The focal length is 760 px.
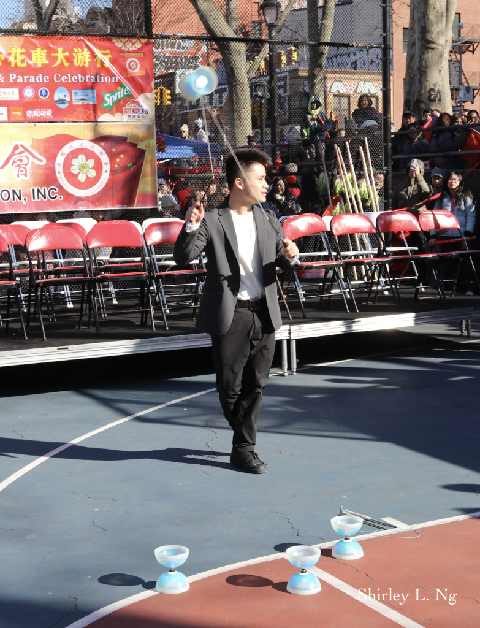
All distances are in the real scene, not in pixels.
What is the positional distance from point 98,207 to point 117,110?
1262 mm

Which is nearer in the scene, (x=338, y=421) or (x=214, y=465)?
(x=214, y=465)

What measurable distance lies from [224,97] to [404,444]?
790 cm

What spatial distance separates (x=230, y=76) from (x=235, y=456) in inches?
298

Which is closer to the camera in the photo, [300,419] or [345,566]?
[345,566]

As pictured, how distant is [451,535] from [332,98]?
32.0 feet

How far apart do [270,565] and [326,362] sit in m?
5.03

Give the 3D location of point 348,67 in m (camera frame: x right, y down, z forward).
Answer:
(1.68, -3.82, 11.73)

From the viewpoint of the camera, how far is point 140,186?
10047mm

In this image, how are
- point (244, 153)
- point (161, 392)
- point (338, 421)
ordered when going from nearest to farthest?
point (244, 153), point (338, 421), point (161, 392)

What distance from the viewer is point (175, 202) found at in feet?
34.6

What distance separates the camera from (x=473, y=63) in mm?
44469

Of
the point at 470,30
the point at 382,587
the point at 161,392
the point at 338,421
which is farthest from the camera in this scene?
the point at 470,30

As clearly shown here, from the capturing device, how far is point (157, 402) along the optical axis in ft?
22.6

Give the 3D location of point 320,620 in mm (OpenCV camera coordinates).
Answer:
(326, 1243, 3072)

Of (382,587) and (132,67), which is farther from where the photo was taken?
(132,67)

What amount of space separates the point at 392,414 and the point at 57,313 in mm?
4687

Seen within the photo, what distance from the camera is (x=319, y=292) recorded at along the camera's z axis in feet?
33.1

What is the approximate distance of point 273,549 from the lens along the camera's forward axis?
374 centimetres

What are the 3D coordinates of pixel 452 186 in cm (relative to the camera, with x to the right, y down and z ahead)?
(297, -178, 1058)

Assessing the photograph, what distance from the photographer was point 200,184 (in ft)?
35.2

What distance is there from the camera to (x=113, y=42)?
9.55 m

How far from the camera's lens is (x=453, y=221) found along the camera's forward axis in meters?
9.94
